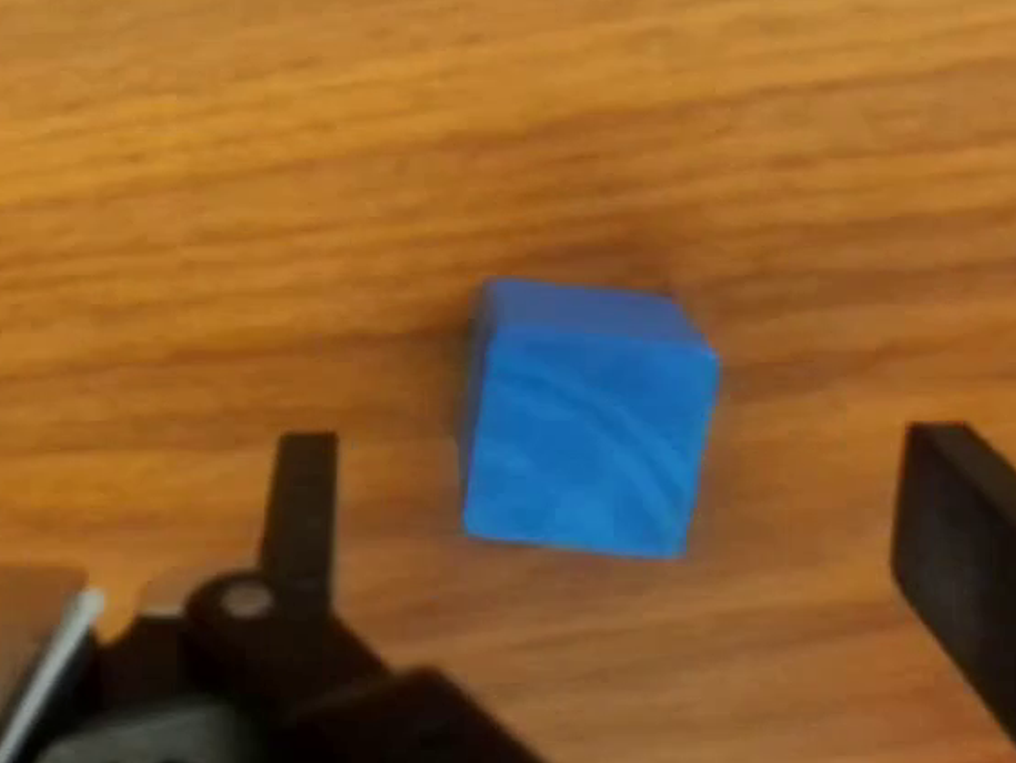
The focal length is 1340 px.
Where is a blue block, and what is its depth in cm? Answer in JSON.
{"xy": [592, 390], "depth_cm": 18.3}
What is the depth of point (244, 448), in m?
0.224
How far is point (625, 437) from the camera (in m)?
0.184
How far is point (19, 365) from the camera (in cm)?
22.1
